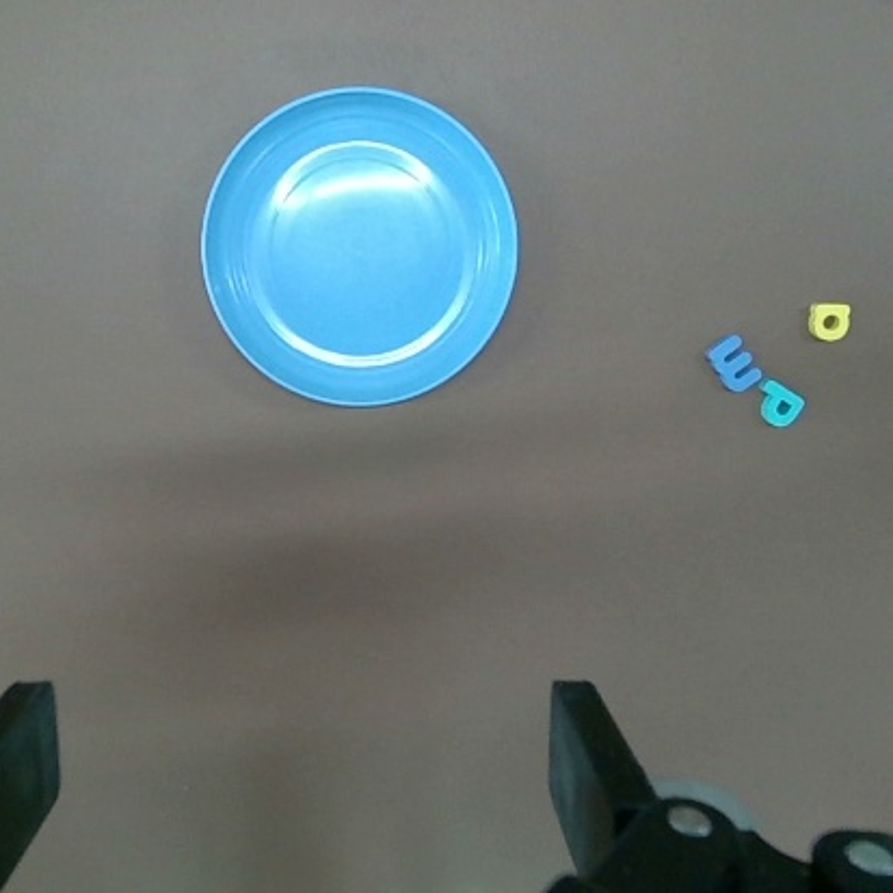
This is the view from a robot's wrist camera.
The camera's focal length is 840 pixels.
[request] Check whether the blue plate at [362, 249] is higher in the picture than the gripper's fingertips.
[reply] Yes
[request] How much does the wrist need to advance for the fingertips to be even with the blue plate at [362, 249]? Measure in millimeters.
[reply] 388mm
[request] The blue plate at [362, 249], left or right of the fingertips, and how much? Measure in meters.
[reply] Right by 0.012m
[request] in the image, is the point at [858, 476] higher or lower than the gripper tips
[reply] Higher
